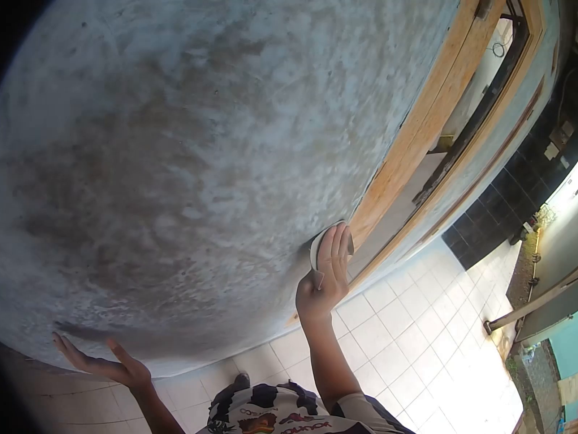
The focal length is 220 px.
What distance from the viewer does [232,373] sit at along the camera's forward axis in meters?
1.258

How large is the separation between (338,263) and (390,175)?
155 millimetres

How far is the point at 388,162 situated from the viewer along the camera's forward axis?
260 millimetres

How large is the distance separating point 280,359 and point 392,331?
97.4 centimetres

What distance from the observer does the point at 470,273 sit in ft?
6.859

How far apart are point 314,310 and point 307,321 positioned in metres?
0.035

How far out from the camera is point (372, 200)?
0.327 meters

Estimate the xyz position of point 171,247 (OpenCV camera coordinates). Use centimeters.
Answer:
(-11.1, 2.7, 18.7)

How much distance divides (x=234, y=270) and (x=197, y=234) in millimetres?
109

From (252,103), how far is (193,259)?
0.561 ft

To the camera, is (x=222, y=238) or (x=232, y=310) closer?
(x=222, y=238)

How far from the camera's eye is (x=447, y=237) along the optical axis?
89.53 inches

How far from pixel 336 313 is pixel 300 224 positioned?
5.447 feet

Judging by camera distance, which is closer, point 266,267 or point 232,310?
point 266,267

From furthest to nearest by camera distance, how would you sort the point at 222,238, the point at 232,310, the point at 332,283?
the point at 232,310 → the point at 332,283 → the point at 222,238

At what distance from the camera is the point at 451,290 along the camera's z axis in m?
1.913

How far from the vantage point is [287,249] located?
31.2cm

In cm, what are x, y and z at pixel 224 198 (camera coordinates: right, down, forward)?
(-5.4, -1.5, 17.8)

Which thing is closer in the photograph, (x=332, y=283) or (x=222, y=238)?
(x=222, y=238)

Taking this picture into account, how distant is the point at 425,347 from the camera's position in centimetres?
147.1

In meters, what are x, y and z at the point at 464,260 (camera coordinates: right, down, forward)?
(2.245, 0.561, 2.174)

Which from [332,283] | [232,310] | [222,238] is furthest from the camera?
[232,310]

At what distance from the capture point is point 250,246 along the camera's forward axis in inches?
10.15
